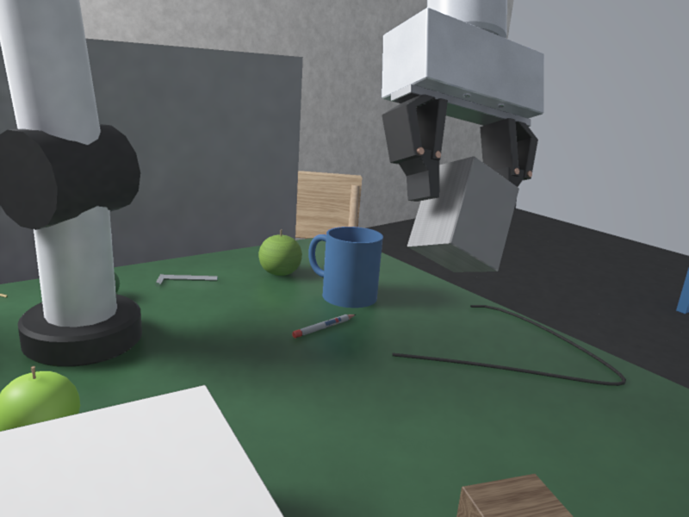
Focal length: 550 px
### Estimate how far from the lens the box seen at x=466, y=218 is.
0.367 meters

### Between the point at x=109, y=437 and the mug seen at x=349, y=265, which is further from where the shot was taken?
the mug seen at x=349, y=265

### Along the camera's optical axis, how much farther is the pen seen at x=321, y=326 than the point at x=67, y=124?
0.166 meters

### Let me check the distance from the pen seen at x=321, y=326 to the point at x=368, y=239.
0.173 meters

### From this vantage point, how far off is the point at x=90, y=322?
0.583 meters

### Distance from camera to the point at x=438, y=510: does it exceed 0.79 meters? Return a boolean.
false

### what depth is the point at x=247, y=149 at
1.115 meters

### Straight-line distance, the box seen at x=466, y=218 to the point at x=67, y=124?
0.390 meters

